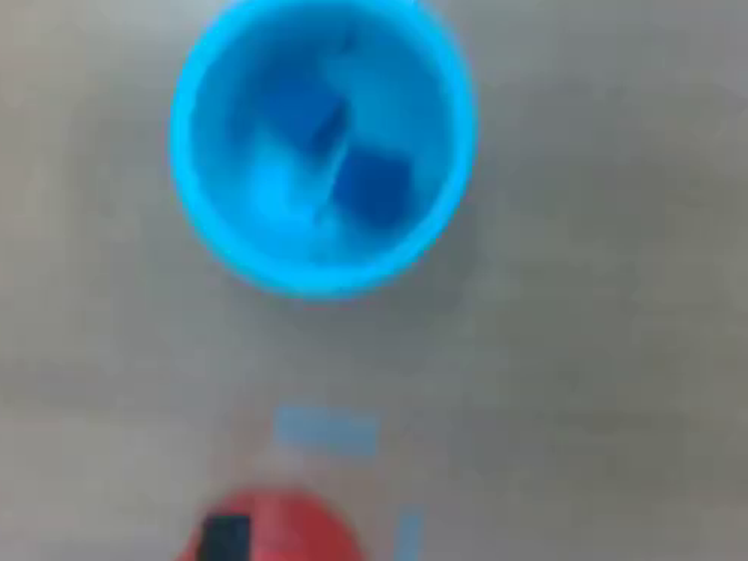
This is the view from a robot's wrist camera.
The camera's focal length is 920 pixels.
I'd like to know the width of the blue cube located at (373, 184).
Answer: 1.1 in.
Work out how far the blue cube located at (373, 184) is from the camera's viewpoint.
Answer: 14.1 in.
